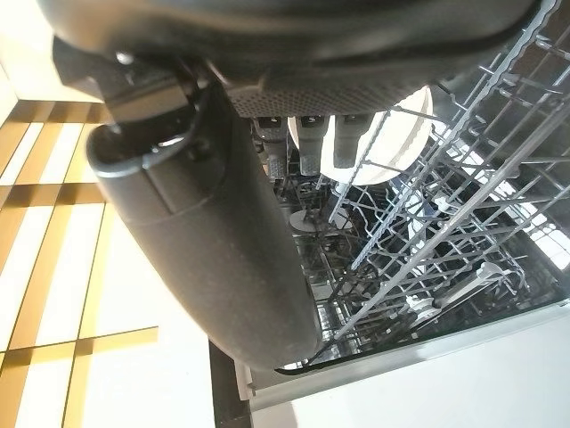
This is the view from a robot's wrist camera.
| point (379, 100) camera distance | 7 cm |
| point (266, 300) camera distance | 6 cm |
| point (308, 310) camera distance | 7 cm |
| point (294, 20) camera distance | 4 cm |
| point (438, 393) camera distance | 28 cm |
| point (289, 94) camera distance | 6 cm |
